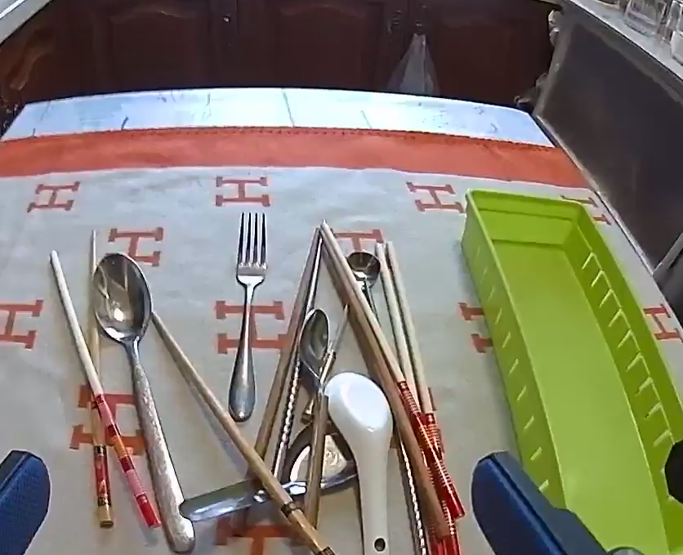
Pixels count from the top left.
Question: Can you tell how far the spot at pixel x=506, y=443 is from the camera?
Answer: Looks like 28.7 centimeters.

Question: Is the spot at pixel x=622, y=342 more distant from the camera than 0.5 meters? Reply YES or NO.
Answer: NO

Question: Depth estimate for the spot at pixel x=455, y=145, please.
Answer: Its depth is about 52.2 centimeters.

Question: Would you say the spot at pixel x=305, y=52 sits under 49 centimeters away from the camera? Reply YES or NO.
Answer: NO

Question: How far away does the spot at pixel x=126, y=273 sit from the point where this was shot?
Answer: Roughly 31.4 centimeters.

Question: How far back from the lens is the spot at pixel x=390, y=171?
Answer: About 46.8 centimeters.

